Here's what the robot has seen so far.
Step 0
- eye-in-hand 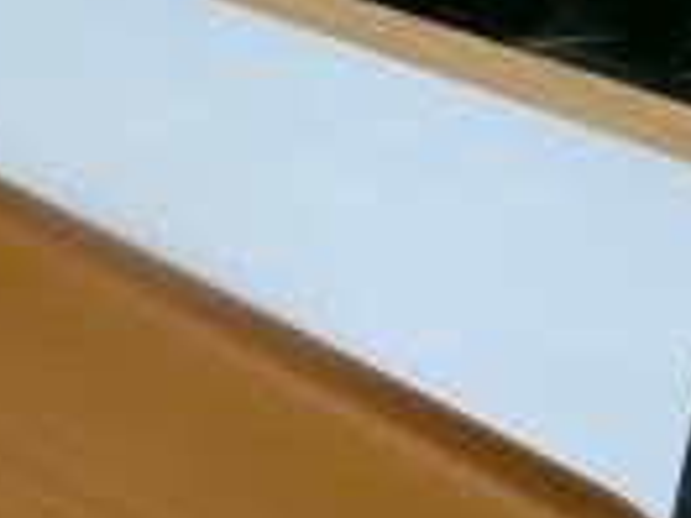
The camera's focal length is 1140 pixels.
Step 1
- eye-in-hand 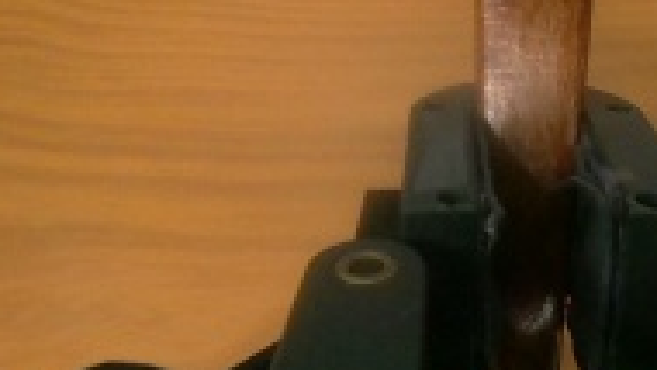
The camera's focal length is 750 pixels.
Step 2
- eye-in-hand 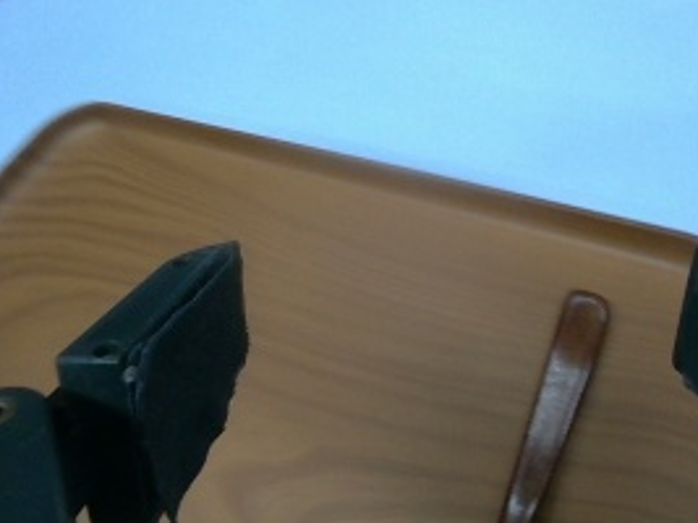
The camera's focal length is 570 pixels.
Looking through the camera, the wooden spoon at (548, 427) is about eighteen centimetres away.
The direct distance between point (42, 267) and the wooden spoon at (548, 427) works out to twenty-five centimetres.
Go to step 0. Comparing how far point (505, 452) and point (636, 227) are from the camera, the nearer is point (505, 452).
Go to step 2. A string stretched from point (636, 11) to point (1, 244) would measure thirty-six centimetres.
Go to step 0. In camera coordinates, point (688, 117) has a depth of fifty-seven centimetres.
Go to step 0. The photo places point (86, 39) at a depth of fifty-two centimetres.
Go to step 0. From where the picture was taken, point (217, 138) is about forty-five centimetres away.
